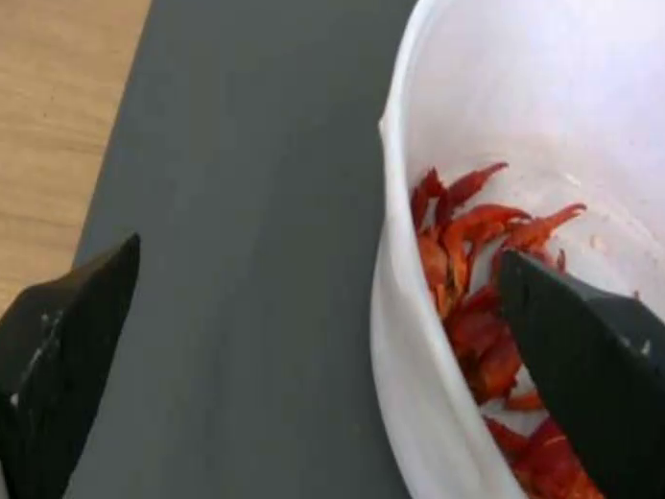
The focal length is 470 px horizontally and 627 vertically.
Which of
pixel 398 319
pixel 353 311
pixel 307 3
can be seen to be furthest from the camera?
pixel 307 3

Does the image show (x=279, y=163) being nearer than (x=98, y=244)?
No

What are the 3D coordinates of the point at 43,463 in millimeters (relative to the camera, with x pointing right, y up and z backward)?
(-51, -29, -77)

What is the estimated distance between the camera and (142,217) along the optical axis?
0.749 feet

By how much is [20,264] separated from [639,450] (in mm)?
232

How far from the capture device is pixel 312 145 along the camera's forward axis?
27.4cm

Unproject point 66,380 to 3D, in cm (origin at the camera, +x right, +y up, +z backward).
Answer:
(-5.2, -1.9, -8.5)

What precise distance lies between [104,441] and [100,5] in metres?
0.209

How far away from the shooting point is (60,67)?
0.840 feet

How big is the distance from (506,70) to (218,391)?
17.7cm

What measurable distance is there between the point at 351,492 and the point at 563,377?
0.119 m

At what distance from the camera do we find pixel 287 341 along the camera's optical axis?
221 mm

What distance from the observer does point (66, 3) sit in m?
0.277

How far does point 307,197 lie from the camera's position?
25.8 cm

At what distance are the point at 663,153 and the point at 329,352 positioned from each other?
0.176 metres

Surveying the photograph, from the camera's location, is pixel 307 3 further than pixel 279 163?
Yes

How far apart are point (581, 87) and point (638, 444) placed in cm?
18.8

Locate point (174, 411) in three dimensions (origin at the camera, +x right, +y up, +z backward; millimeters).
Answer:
(-69, -53, -195)

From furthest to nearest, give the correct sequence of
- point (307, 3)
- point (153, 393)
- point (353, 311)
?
point (307, 3), point (353, 311), point (153, 393)

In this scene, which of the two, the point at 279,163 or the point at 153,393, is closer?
the point at 153,393

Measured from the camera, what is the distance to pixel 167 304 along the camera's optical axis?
0.213 metres

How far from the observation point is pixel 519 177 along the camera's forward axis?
0.848 ft

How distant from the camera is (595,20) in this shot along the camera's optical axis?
0.227 metres
